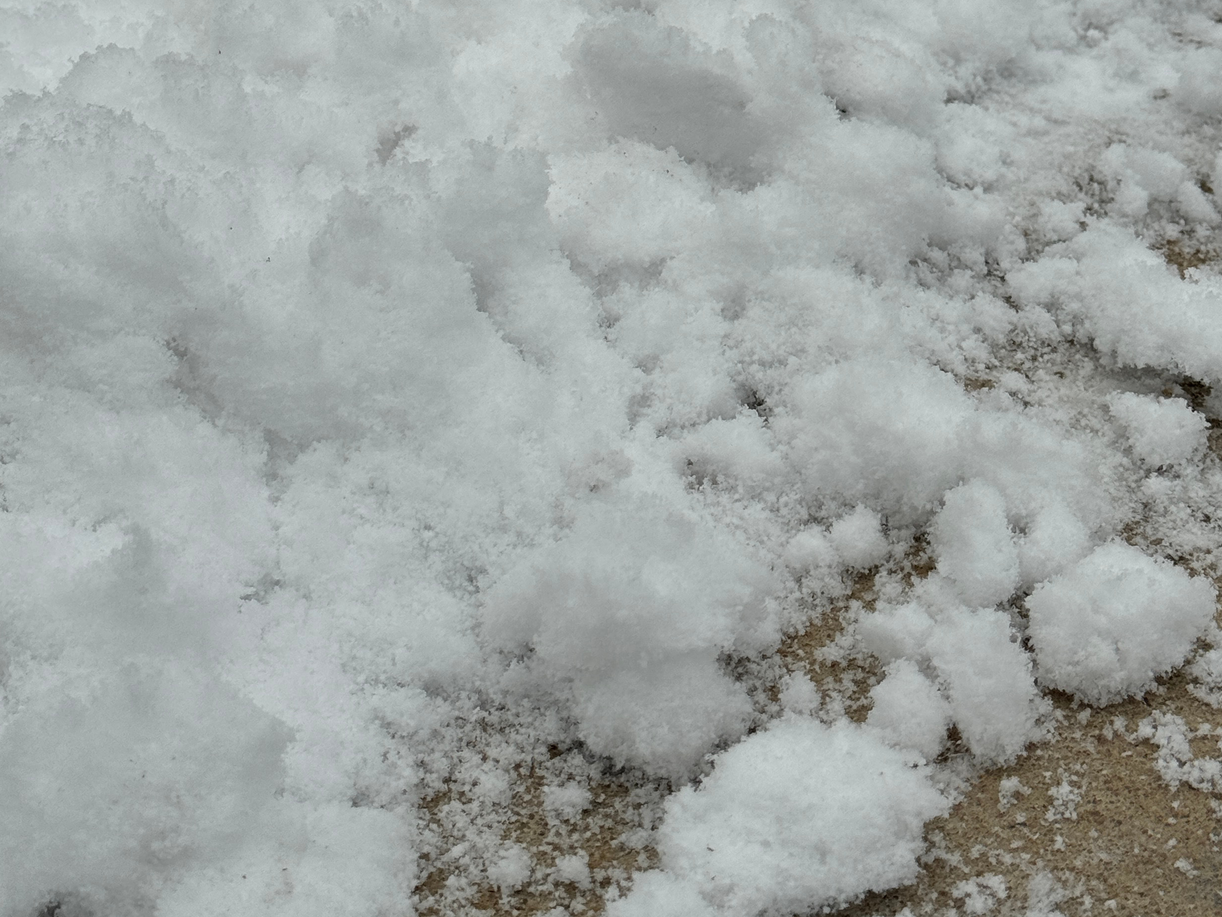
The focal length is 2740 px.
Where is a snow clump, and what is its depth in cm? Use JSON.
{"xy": [1116, 623], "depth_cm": 114.0}
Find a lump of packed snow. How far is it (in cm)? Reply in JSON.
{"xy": [760, 854], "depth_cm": 106.9}
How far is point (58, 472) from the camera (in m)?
1.174
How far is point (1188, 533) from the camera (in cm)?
120.5
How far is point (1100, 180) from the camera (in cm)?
139.3
